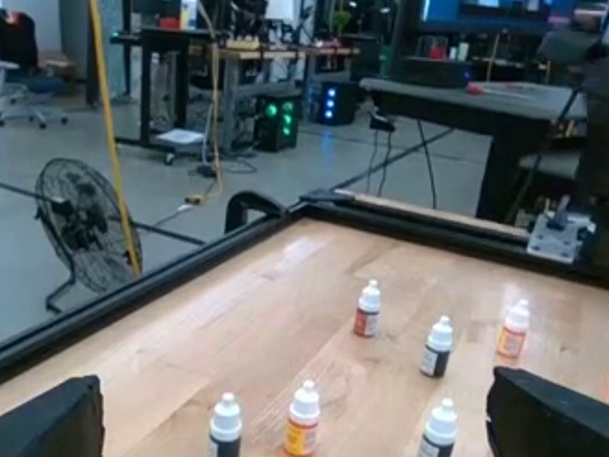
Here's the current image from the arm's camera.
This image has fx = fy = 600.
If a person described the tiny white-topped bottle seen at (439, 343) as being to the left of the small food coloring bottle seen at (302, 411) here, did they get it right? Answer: no
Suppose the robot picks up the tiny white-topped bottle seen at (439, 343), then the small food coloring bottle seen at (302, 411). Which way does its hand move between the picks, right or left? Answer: left
